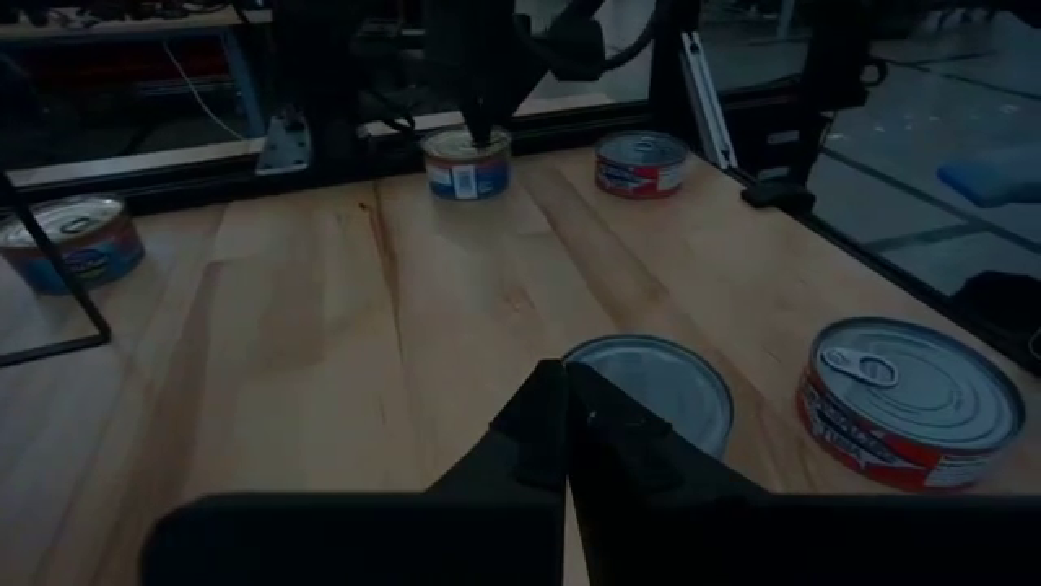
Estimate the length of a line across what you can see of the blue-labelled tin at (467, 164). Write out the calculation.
Physical span ≈ 7.5 cm
Edges: (426, 164), (508, 164)
Span in pixels = 508 − 426 = 82 px
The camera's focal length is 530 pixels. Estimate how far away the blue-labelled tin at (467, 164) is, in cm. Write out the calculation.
Depth = focal length × physical span / span in pixels = 530 × 7.5 / 82 = 48.5 cm
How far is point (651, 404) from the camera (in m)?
0.246
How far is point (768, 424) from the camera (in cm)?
27.3
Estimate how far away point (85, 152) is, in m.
2.836
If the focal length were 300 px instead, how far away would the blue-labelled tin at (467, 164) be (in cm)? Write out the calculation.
Depth = focal length × physical span / span in pixels = 300 × 7.5 / 82 = 27.4 cm
